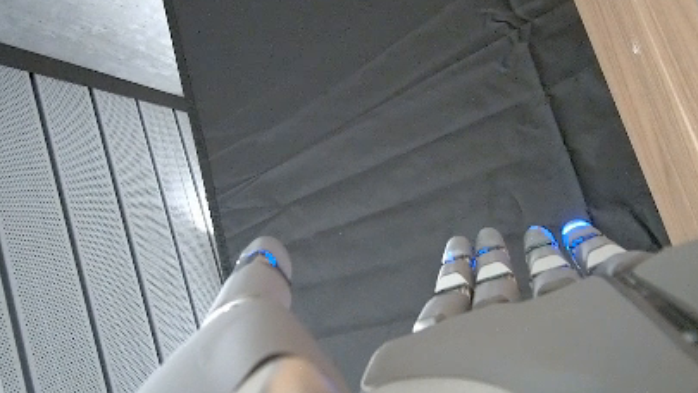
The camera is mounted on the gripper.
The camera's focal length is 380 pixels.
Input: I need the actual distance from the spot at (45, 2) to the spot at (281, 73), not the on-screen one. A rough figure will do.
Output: 100 centimetres.
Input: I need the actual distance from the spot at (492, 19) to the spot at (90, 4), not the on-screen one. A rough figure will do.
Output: 140 centimetres.
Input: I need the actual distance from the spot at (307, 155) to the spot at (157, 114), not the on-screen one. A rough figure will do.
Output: 139 centimetres.
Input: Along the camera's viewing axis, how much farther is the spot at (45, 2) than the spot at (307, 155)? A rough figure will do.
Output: 52 centimetres.
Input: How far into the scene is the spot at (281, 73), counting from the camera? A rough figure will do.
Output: 88 centimetres.
